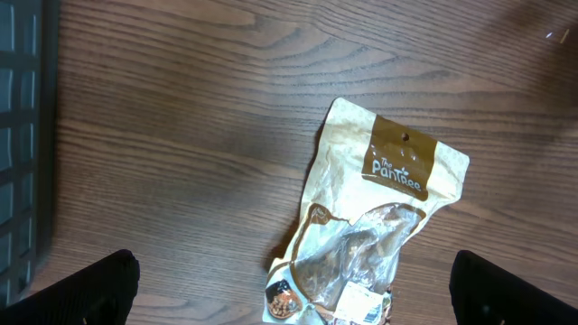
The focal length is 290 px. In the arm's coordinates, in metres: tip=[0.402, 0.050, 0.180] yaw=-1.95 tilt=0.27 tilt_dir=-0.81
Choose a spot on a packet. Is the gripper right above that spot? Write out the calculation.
Packet: pixel (388, 174)
Spot straight below the gripper: (266, 157)
Gap right in the picture ≈ 0.110 m
Gap up in the picture ≈ -0.011 m
Picture right, in the arm's axes = (cos(yaw), sin(yaw)) = (cos(-1.95), sin(-1.95)) = (-0.370, -0.929)
Picture up, in the arm's axes = (-sin(yaw), cos(yaw)) = (0.929, -0.370)
Move = gap right × picture right + gap up × picture up = 0.110 × (-0.370, -0.929) + (-0.011) × (0.929, -0.370) = (-0.051, -0.098) m
Target = tip + move = (0.402, 0.050) + (-0.051, -0.098) = (0.351, -0.048) m
Distance to move = √((-0.051)² + (-0.098)²) = 0.110 m
Lined up (within 0.02 m)? 0.110 ≥ 0.02, so no
